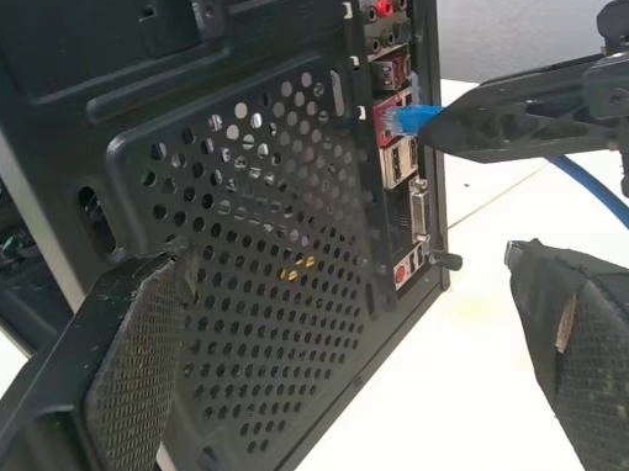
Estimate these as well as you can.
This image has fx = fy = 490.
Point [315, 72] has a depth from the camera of 17.5 centimeters.
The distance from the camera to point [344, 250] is 21.5 centimeters.
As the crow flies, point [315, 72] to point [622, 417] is 14.4 centimeters.
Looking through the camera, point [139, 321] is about 7.2 centimeters away.
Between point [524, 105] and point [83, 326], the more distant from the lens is point [524, 105].
